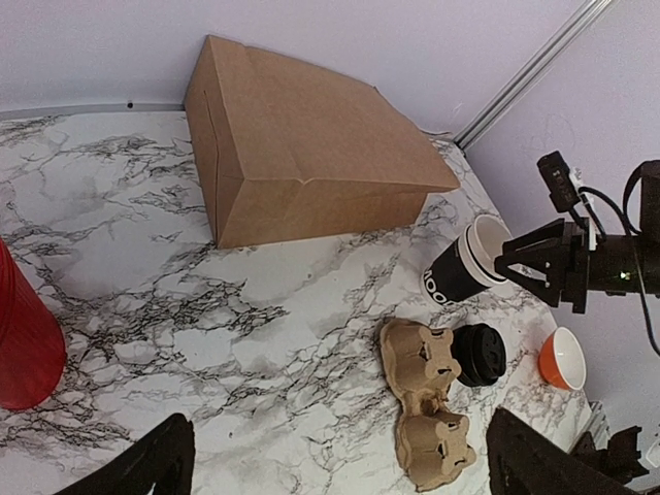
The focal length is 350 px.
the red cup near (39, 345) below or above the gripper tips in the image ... above
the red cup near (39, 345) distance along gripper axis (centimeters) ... 7
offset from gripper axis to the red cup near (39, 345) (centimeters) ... left: 21, then down: 5
